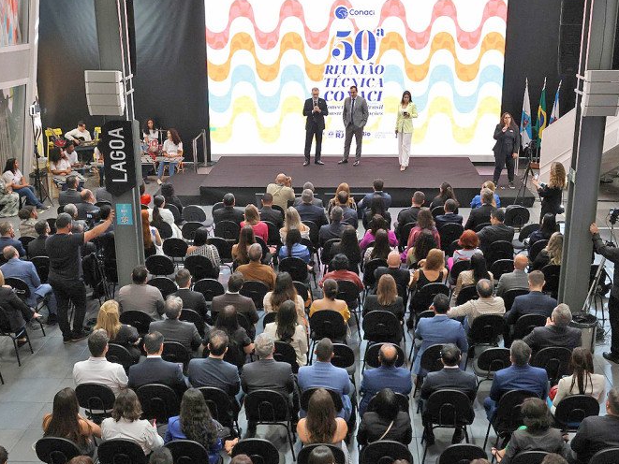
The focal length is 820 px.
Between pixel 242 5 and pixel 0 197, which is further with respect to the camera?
pixel 242 5

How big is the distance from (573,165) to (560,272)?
1302 millimetres

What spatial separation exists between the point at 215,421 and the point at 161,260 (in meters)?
4.44

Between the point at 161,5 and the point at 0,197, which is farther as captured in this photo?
the point at 161,5

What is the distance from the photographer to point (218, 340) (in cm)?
731

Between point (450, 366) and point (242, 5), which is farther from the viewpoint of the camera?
point (242, 5)

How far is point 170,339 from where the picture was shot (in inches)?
322

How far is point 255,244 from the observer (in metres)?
9.93

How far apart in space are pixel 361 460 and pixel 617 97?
5.11 m

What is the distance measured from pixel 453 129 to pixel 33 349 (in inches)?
496

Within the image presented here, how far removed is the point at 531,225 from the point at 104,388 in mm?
7275

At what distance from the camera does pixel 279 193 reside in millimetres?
13585

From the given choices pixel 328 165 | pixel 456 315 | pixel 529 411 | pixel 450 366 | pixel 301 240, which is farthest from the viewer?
pixel 328 165

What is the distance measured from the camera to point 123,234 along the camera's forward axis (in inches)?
415

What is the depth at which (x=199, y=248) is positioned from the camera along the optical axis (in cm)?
1058

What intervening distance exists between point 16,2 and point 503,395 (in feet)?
49.4

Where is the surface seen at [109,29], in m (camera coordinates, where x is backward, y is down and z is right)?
(-9.60, -2.37, -2.34)

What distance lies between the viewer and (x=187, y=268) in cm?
1052

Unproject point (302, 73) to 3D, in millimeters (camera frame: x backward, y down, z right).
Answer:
(-19769, -3827, -180)

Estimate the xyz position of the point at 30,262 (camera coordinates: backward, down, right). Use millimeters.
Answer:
(-10363, 384, -3520)

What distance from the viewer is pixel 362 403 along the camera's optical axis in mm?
7410

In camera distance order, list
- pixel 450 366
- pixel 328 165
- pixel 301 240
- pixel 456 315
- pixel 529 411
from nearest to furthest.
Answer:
pixel 529 411 < pixel 450 366 < pixel 456 315 < pixel 301 240 < pixel 328 165

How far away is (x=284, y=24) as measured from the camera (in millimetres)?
19547
